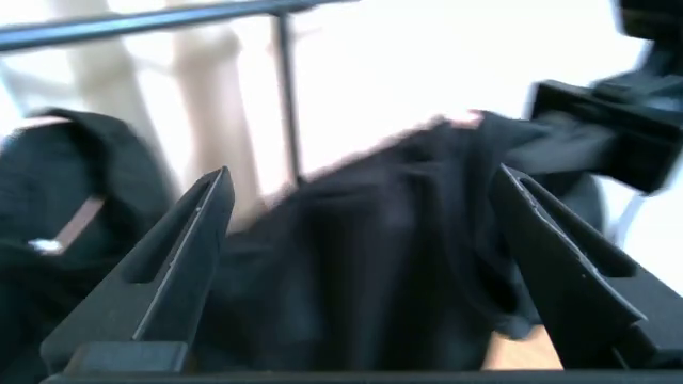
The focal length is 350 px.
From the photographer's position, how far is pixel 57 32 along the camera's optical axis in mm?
282

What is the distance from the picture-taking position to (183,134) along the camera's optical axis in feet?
2.06

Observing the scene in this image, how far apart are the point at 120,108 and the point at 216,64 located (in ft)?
0.57

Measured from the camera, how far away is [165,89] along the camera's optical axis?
0.58 metres

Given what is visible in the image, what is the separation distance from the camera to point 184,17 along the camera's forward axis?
1.084 feet

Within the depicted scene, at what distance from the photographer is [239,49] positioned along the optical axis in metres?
0.63

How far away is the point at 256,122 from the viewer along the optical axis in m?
0.72

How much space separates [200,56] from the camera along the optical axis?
59.4 cm

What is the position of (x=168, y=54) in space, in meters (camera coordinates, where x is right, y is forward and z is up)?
(-0.282, 0.567, 0.228)

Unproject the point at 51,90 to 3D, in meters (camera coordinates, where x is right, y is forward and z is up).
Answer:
(-0.410, 0.489, 0.147)

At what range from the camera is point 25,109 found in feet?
1.56

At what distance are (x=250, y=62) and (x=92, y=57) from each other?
0.25 m

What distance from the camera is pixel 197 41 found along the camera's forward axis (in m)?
0.58

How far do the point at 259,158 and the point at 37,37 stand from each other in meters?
0.50

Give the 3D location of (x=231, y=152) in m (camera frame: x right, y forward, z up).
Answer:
(-0.221, 0.708, 0.083)
